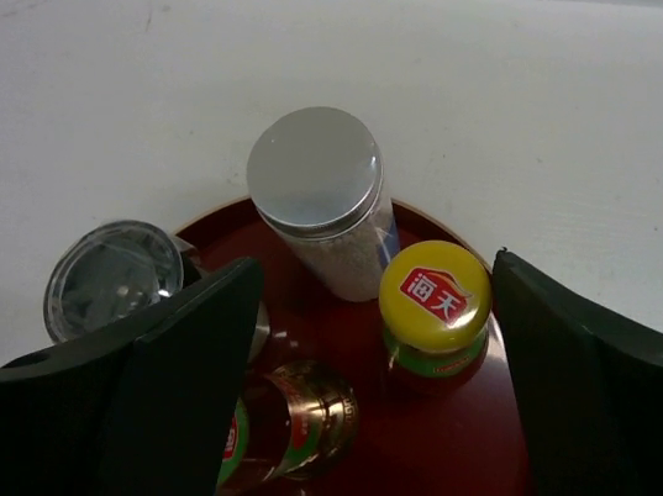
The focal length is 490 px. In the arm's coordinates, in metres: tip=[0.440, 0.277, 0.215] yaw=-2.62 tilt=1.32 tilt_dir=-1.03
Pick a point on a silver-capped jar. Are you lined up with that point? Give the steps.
Silver-capped jar: at (317, 168)
Going straight down, the gripper lands at: (376, 267)
Gap right in the image ≈ -0.028 m
Gap up in the image ≈ 0.054 m
Image right, in the arm's axes = (cos(yaw), sin(yaw)) = (cos(-2.62), sin(-2.62)) = (-0.867, -0.498)
Image up, in the arm's axes = (-sin(yaw), cos(yaw)) = (0.498, -0.867)
Move = gap right * image right + gap up * image up = -0.028 * (-0.867, -0.498) + 0.054 * (0.498, -0.867) = (0.051, -0.033) m
New position = tip + move = (0.440, 0.277) + (0.051, -0.033) = (0.491, 0.244) m
Length of the move = sqrt(0.051^2 + (-0.033)^2) = 0.061 m
Lined up (within 0.02 m)? 0.061 >= 0.02, so no
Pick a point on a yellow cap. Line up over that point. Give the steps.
Yellow cap: at (436, 299)
Going straight down, the gripper lands at: (376, 267)
Gap right in the image ≈ 0.019 m
Gap up in the image ≈ -0.012 m
Image right, in the arm's axes = (cos(yaw), sin(yaw)) = (cos(-2.62), sin(-2.62)) = (-0.867, -0.498)
Image up, in the arm's axes = (-sin(yaw), cos(yaw)) = (0.498, -0.867)
Move = gap right * image right + gap up * image up = 0.019 * (-0.867, -0.498) + (-0.012) * (0.498, -0.867) = (-0.022, 0.001) m
New position = tip + move = (0.440, 0.277) + (-0.022, 0.001) = (0.418, 0.278) m
Length of the move = sqrt((-0.022)^2 + 0.001^2) = 0.022 m
Lined up before the move (within 0.02 m)? 0.022 >= 0.02, so no
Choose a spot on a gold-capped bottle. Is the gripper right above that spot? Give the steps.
Gold-capped bottle: at (305, 415)
Going straight down, the gripper lands at: (376, 267)
Gap right in the image ≈ -0.052 m
Gap up in the image ≈ -0.037 m
Image right, in the arm's axes = (cos(yaw), sin(yaw)) = (cos(-2.62), sin(-2.62)) = (-0.867, -0.498)
Image up, in the arm's axes = (-sin(yaw), cos(yaw)) = (0.498, -0.867)
Move = gap right * image right + gap up * image up = -0.052 * (-0.867, -0.498) + (-0.037) * (0.498, -0.867) = (0.027, 0.058) m
New position = tip + move = (0.440, 0.277) + (0.027, 0.058) = (0.467, 0.335) m
Length of the move = sqrt(0.027^2 + 0.058^2) = 0.064 m
Lined up (within 0.02 m)? 0.064 >= 0.02, so no
